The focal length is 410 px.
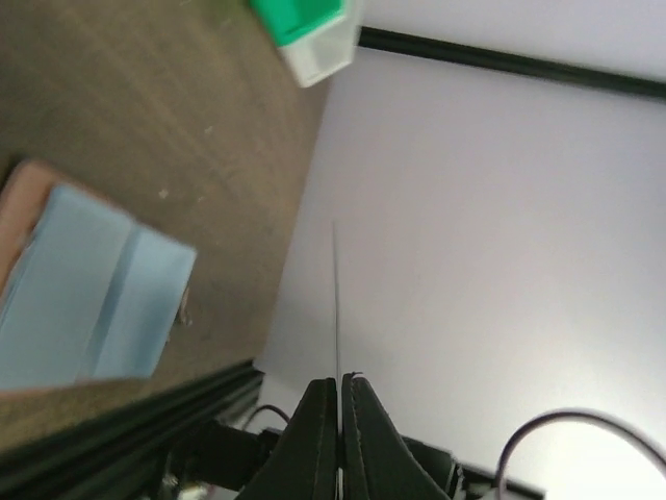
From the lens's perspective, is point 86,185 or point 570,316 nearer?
point 86,185

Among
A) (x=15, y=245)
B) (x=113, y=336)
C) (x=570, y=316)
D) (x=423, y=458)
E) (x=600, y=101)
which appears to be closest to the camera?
(x=15, y=245)

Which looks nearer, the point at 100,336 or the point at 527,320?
the point at 100,336

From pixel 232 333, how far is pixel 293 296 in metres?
0.28

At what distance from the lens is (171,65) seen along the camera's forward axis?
0.867 ft

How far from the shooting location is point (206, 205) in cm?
36.5

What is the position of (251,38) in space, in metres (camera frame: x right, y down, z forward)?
(-0.080, -0.201, 0.379)

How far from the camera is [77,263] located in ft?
0.67

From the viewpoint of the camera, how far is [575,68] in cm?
81.9

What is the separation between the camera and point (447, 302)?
78.1 cm

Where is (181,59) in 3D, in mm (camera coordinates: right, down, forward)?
(-106, -132, 275)

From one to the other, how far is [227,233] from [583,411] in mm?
706

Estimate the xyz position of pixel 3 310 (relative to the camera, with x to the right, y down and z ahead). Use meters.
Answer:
(-0.141, 0.024, 0.171)

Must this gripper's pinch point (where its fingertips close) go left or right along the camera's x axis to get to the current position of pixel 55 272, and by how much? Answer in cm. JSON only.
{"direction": "left", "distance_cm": 13.4}

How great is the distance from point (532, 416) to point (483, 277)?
26.4cm

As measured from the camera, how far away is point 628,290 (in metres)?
0.75

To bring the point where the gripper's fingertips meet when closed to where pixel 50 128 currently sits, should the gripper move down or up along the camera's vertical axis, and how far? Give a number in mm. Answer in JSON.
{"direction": "up", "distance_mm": 91}

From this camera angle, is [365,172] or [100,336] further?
[365,172]

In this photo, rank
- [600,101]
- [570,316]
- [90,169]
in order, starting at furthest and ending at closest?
[600,101] > [570,316] > [90,169]

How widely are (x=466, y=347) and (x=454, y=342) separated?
0.03 metres

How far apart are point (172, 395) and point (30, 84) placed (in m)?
0.30

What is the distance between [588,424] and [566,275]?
269 mm

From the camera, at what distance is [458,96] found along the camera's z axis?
2.803 feet

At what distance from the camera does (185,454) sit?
0.41 m

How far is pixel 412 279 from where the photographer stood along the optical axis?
31.25 inches

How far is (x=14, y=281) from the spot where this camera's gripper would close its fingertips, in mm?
161

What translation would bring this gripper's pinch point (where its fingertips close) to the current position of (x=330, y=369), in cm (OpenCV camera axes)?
(-1.4, 18.6, 68.3)
